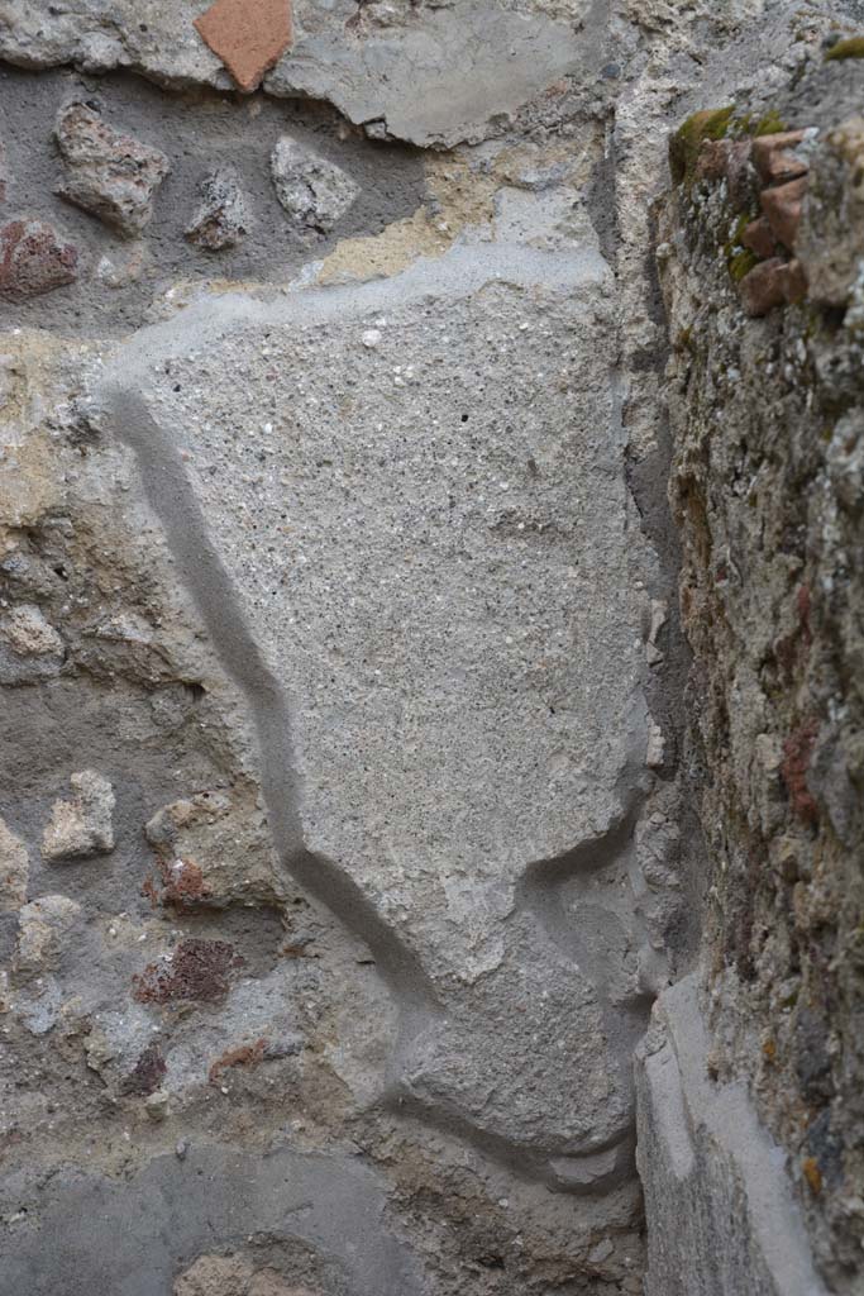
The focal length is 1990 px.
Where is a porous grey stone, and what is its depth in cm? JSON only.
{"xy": [433, 648], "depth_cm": 141.5}
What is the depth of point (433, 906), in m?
1.398
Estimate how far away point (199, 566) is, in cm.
141.2
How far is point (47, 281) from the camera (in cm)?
143.3
